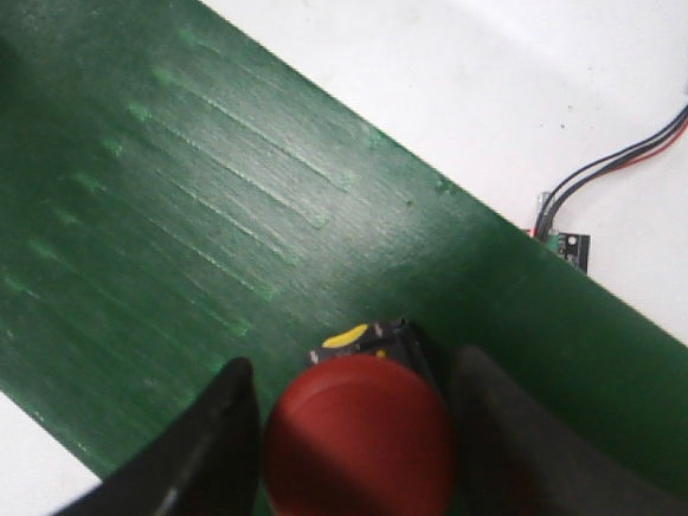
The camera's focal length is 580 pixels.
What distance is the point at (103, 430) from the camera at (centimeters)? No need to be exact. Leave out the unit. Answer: 20
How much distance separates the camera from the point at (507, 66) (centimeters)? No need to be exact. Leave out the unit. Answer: 25
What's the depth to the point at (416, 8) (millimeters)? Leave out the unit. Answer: 257
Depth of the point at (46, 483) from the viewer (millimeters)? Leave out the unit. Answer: 276
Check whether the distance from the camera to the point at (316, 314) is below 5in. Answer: no
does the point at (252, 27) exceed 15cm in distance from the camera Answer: yes
